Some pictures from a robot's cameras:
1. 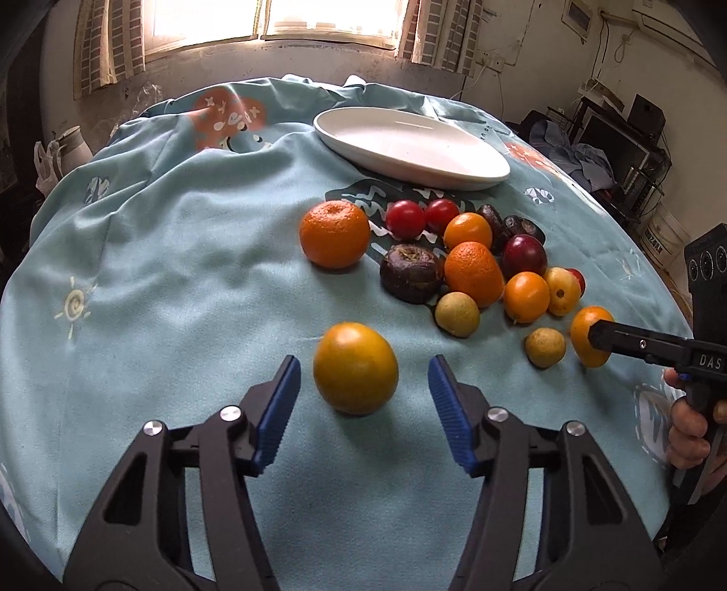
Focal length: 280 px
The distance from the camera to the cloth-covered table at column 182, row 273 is 6.2 in.
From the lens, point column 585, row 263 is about 9.2 in away.
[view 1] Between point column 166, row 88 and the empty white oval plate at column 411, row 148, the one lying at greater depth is point column 166, row 88.
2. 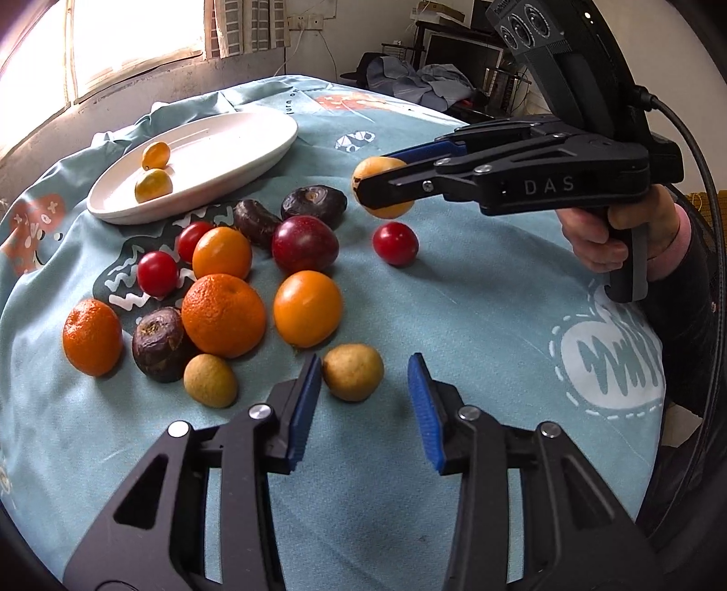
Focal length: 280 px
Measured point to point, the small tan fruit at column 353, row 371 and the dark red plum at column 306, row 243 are 2.9 in apart.
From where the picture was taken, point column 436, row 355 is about 5.7 in away.
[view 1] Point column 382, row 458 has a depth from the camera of 4.4 in.
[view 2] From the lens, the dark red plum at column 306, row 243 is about 5.9 in away.
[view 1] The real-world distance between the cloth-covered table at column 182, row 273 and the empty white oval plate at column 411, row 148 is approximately 12.6 in.
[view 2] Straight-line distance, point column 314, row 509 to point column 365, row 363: 2.8 in.
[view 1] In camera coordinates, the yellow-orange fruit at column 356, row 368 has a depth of 4.3 in.
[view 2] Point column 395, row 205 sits 5.8 in from the camera.
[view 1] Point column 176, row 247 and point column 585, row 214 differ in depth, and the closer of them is point column 176, row 247.
